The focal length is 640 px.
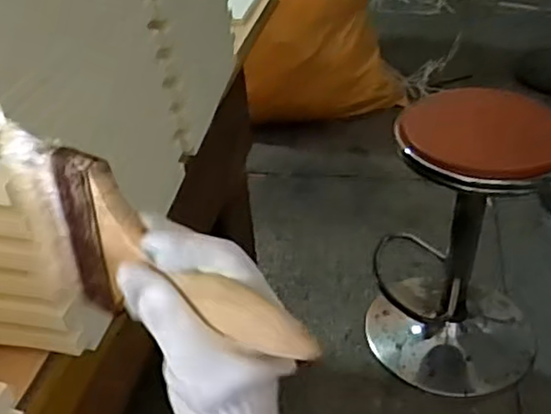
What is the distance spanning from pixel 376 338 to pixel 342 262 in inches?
9.93

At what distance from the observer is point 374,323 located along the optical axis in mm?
1540

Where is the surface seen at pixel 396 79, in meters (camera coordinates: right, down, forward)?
(0.431, -0.457, 2.373)

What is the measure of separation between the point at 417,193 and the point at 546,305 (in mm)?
554

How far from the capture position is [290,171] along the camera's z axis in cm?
208.5

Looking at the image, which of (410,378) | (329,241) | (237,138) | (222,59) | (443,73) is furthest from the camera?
(443,73)

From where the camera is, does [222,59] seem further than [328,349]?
No

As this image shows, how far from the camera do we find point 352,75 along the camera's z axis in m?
2.167

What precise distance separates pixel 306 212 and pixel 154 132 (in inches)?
50.74

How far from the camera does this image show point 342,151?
2114 mm

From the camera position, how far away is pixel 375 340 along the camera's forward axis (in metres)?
1.512

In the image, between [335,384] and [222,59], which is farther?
[335,384]

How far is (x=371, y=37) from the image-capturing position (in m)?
2.239

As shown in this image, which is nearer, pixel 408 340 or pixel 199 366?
pixel 199 366

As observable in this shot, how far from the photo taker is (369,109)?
2186mm

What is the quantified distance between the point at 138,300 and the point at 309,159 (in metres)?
1.770

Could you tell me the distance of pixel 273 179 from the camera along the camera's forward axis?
2.077 meters

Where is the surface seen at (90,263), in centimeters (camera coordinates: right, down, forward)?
(-10.9, 3.3, 36.9)

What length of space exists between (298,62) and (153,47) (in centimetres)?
148.3

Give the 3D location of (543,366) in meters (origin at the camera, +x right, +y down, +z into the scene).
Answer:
(0.576, 0.344, 1.434)

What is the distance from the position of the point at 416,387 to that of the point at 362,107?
3.473 feet

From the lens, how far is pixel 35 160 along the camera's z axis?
0.342 meters

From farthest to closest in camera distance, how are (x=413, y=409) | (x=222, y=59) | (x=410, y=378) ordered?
1. (x=410, y=378)
2. (x=413, y=409)
3. (x=222, y=59)
